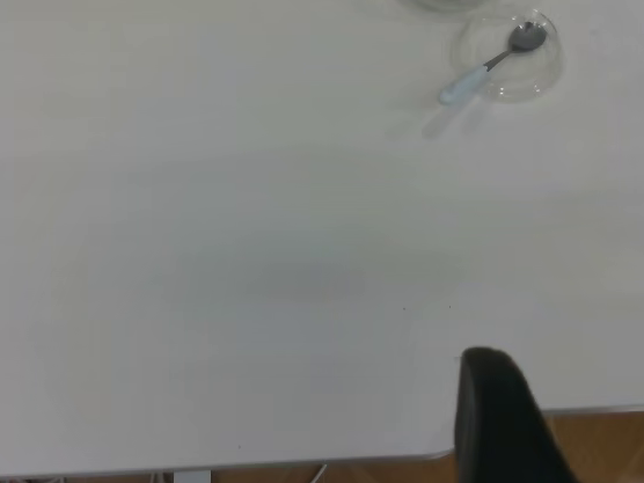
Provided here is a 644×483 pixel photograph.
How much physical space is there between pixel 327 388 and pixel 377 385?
1.29 inches

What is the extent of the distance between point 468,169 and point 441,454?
0.684ft

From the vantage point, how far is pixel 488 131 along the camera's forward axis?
546mm

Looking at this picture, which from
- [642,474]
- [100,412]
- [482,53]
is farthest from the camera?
[642,474]

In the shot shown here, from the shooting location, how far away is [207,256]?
0.502 metres

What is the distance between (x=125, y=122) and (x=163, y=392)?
21.3 centimetres

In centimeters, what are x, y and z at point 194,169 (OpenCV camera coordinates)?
(-9.6, -5.4, 53.1)

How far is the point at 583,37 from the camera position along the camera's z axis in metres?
0.583

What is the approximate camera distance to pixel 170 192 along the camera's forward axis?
20.57 inches

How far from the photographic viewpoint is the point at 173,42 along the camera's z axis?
0.579m

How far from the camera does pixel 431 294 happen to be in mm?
492

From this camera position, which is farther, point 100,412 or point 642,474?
point 642,474

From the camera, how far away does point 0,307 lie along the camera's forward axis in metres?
0.485

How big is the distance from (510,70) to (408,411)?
287 mm

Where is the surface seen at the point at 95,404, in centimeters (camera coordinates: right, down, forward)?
(-14.6, 10.5, 46.0)

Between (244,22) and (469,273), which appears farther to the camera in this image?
(244,22)

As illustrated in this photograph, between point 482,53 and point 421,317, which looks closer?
point 421,317

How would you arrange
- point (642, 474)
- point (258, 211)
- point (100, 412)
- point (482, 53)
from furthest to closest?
point (642, 474) > point (482, 53) > point (258, 211) > point (100, 412)

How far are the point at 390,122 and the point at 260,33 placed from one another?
13.6cm

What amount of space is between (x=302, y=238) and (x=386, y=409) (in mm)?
133

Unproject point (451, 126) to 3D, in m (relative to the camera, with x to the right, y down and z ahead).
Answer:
(0.100, -0.089, 0.548)

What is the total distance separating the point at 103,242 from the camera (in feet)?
1.659

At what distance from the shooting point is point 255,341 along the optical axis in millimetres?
477
